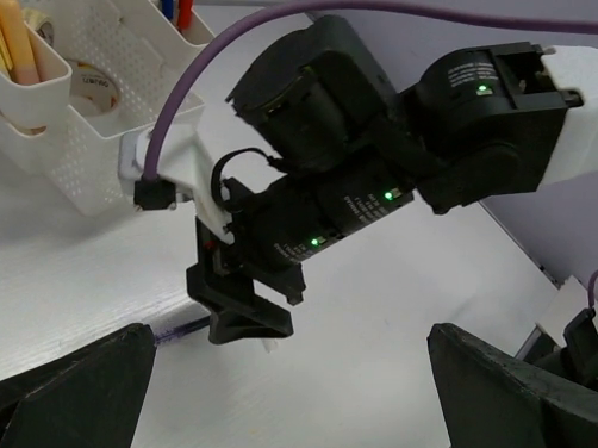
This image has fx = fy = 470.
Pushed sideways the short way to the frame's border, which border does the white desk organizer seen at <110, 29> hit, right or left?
Left
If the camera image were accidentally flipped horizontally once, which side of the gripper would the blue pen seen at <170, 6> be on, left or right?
Right
